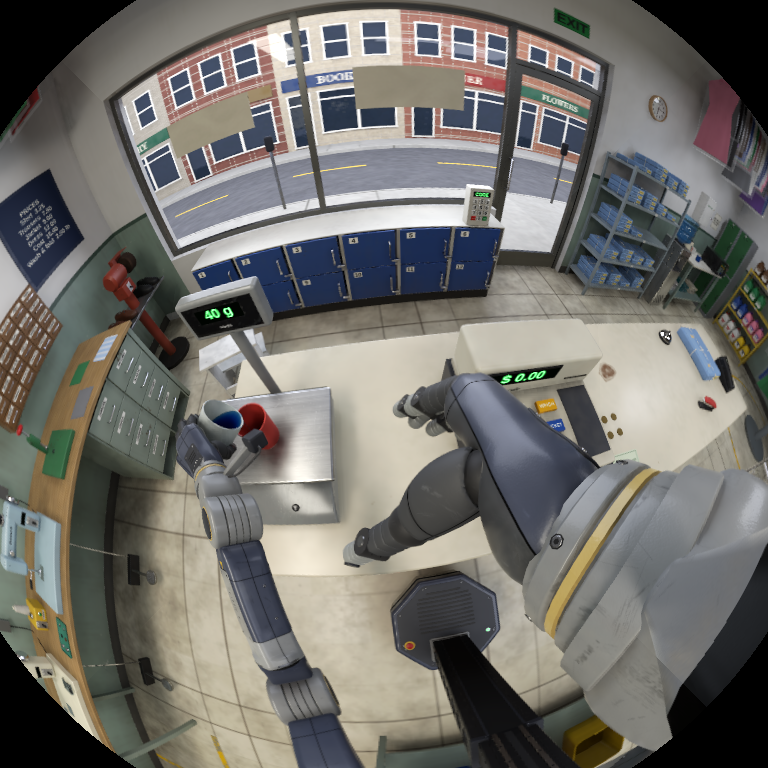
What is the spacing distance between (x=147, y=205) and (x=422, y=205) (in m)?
2.46

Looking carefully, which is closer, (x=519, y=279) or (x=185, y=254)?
(x=185, y=254)

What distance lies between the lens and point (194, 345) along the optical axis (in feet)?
7.24

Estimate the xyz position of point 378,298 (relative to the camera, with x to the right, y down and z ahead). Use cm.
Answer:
(-4.6, -71.6, 223.3)

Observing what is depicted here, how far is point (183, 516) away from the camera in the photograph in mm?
1376

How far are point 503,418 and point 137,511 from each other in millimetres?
2516

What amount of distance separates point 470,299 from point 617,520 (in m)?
2.50

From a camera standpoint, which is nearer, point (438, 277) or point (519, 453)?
point (519, 453)

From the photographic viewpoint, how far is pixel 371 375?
0.80 metres

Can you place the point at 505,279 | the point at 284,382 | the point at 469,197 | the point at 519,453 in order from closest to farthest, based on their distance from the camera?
the point at 519,453
the point at 284,382
the point at 469,197
the point at 505,279

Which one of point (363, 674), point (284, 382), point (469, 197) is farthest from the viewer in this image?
point (469, 197)

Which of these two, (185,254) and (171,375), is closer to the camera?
(171,375)

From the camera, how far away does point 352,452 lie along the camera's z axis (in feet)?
2.22

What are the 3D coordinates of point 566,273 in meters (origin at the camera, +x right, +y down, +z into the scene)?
(2.126, -1.287, 2.540)

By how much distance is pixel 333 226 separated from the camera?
1.74 meters

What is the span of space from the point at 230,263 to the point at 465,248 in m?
1.75

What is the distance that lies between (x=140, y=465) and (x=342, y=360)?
1.61m

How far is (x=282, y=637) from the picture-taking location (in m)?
0.21

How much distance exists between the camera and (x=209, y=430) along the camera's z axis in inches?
16.11

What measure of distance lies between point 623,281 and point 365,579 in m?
3.86

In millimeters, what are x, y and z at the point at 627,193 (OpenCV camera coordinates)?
(2107, -1648, 1287)

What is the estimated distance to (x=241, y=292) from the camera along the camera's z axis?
0.40 meters

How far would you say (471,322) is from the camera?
7.052 feet
